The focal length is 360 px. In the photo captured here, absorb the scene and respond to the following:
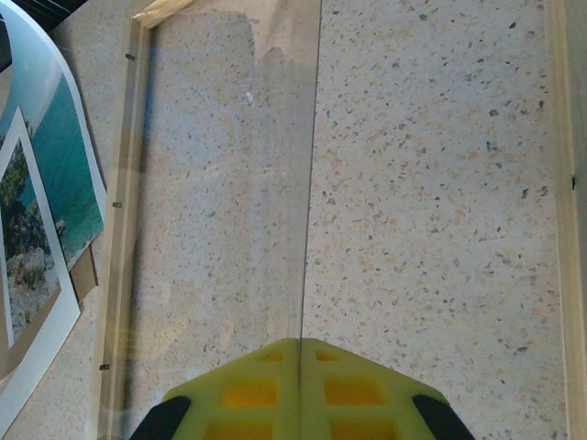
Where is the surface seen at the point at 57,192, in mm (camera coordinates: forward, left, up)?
(437, 292, 39)

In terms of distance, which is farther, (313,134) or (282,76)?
(282,76)

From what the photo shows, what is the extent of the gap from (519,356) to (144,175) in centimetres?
30.8

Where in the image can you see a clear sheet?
(221, 230)

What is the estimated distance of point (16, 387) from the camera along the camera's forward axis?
1.480 feet

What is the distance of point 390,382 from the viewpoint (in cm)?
6.7

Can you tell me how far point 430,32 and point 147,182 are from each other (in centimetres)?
25.4

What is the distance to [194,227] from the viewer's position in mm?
276

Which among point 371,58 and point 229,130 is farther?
point 229,130

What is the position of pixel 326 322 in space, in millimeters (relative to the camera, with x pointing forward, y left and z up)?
(200, -18, -55)

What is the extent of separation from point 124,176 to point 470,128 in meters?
0.27

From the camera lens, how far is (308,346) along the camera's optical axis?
0.08m

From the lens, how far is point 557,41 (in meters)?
0.15

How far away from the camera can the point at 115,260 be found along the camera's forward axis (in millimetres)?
301

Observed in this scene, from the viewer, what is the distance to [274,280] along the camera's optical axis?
22.4cm

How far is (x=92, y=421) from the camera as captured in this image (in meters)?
0.29

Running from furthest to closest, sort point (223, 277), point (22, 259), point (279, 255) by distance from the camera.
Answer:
point (22, 259), point (223, 277), point (279, 255)

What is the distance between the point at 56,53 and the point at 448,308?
0.55 meters
